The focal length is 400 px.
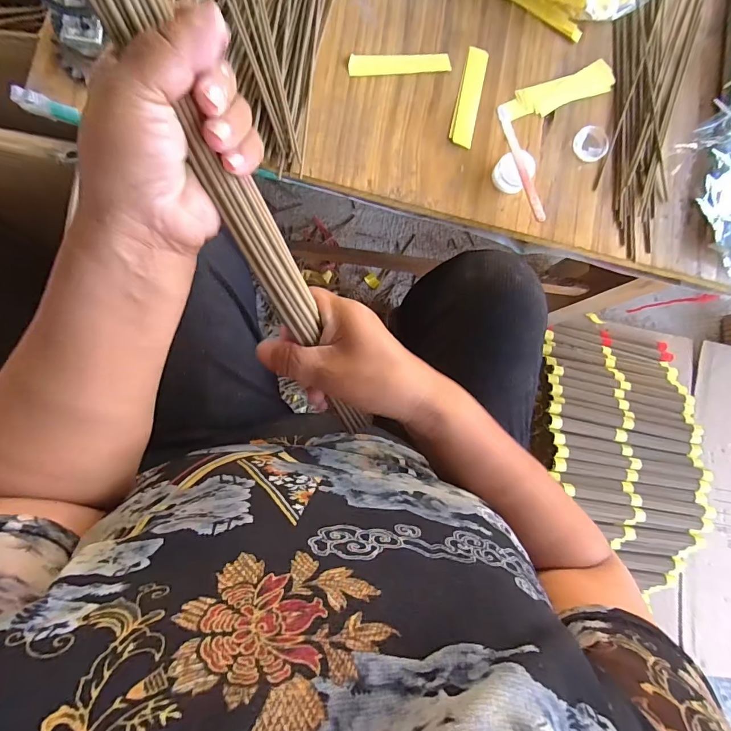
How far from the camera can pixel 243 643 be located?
0.135 meters

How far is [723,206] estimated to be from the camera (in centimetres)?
43.6

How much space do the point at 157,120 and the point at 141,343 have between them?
11.1 cm

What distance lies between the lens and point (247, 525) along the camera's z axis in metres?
0.182

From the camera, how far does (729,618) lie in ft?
2.858

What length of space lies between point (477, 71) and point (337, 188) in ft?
0.681

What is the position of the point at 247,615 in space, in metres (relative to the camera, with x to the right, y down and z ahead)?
(-0.043, 0.091, 0.144)

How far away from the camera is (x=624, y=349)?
895 millimetres

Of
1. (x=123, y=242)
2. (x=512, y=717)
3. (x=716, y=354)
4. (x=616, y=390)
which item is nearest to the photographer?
(x=512, y=717)

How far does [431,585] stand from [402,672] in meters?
0.041

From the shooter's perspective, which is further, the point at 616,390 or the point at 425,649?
the point at 616,390

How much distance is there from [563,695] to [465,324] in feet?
1.005

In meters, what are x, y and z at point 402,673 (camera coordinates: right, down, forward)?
(0.013, 0.111, 0.143)

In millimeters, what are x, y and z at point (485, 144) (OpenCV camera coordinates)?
(129, -238, 427)

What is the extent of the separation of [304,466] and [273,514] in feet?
0.149

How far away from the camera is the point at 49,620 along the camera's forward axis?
0.420 ft

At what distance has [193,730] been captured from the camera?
0.368 ft

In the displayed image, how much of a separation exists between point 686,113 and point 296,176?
1.519 ft

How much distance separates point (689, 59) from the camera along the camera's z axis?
1.565 feet

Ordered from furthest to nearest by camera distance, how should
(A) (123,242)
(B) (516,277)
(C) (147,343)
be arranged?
(B) (516,277), (C) (147,343), (A) (123,242)

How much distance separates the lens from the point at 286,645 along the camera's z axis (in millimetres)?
137

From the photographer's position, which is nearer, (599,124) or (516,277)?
(516,277)
